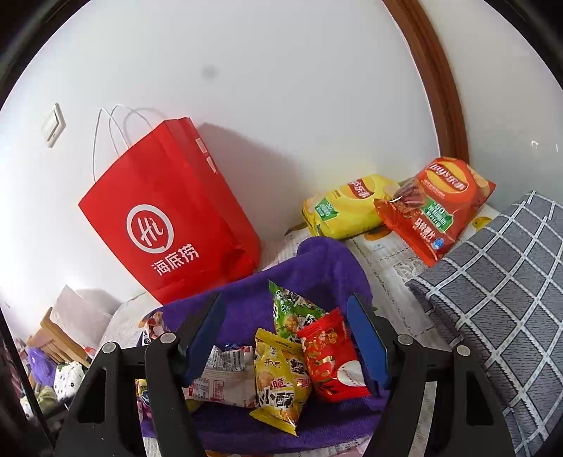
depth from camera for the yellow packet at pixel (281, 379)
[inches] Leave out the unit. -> 5.4
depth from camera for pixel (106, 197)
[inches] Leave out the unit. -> 9.4
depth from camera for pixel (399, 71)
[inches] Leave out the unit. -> 11.5
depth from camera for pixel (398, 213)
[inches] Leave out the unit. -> 9.6
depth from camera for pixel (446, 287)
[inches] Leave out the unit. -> 5.9
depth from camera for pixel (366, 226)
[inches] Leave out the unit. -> 12.1
